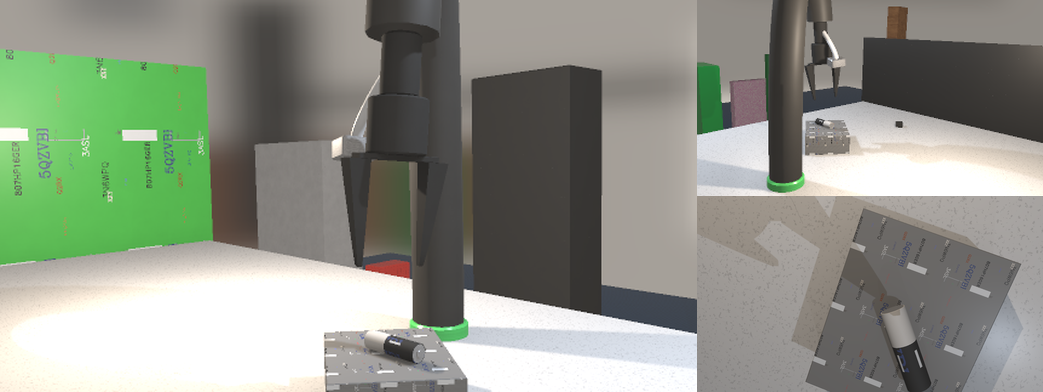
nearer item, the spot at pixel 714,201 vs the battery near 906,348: the battery near 906,348
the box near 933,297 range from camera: 20.5 cm
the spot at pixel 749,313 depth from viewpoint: 29.3 cm
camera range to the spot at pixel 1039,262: 24.7 cm
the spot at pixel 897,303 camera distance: 20.9 cm
